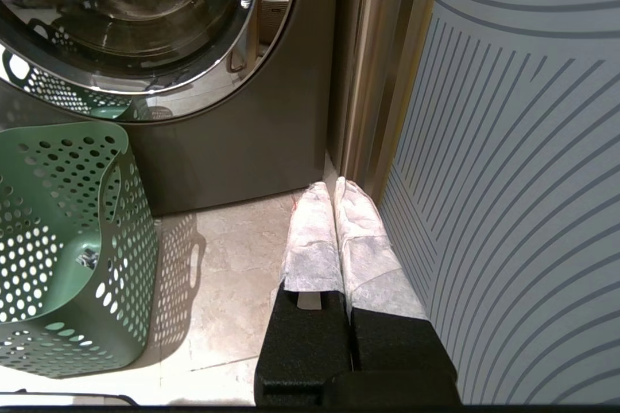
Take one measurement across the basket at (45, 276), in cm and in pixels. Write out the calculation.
Real span ≈ 43.3 cm
Edges: (45, 125), (45, 376)
Apparent span = 376 - 125 = 251 px
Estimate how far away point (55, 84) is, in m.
0.59
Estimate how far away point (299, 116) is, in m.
0.76
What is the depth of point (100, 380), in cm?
67.0
